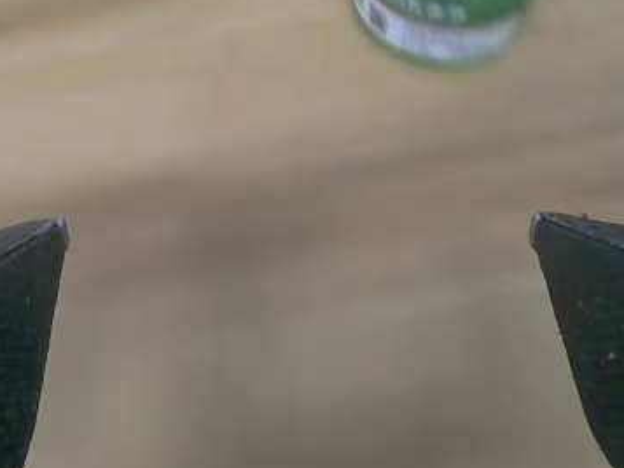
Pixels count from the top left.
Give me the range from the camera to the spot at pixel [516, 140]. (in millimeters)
~171 millimeters
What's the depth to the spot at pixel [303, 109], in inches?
~6.8 inches
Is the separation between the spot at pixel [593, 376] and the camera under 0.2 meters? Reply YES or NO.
YES
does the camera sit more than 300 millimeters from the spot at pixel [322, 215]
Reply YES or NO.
NO
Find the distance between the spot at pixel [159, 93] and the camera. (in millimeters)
~171 millimeters
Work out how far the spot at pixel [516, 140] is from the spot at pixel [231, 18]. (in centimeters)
~8.0 centimeters
